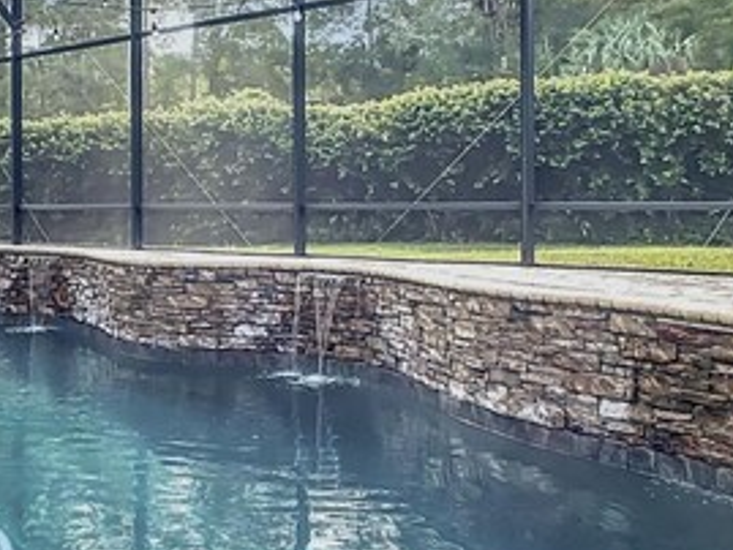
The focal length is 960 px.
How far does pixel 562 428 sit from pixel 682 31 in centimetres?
839

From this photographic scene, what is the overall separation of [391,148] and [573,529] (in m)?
8.35

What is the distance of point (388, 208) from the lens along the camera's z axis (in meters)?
9.75

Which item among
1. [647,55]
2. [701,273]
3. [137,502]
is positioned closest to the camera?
[137,502]

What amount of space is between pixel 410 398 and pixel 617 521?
2666 mm

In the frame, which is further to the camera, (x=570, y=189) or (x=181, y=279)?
(x=570, y=189)

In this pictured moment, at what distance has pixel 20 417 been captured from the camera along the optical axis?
642cm

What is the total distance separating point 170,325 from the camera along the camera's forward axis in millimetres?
8952

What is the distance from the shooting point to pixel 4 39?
12.4m

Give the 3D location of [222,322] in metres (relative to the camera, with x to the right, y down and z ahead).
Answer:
(-1.34, 0.42, 8.71)

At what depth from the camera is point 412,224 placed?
12.0 m

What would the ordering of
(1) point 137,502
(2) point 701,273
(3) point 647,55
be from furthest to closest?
(3) point 647,55
(2) point 701,273
(1) point 137,502

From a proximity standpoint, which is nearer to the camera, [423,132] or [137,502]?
[137,502]

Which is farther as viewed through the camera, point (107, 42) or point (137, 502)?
point (107, 42)

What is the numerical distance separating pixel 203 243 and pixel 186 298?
12.2 feet

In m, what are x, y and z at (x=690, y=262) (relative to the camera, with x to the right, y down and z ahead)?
(3.26, -0.16, 10.31)

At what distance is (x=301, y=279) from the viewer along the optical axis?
8.44 meters

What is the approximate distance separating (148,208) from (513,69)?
502 centimetres

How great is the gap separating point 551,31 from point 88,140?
21.5ft

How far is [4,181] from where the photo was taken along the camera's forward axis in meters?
13.3

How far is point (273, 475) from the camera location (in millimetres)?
5283

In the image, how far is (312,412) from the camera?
22.2 feet

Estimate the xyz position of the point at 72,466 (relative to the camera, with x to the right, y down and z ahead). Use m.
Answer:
(-1.66, 1.07, 5.32)
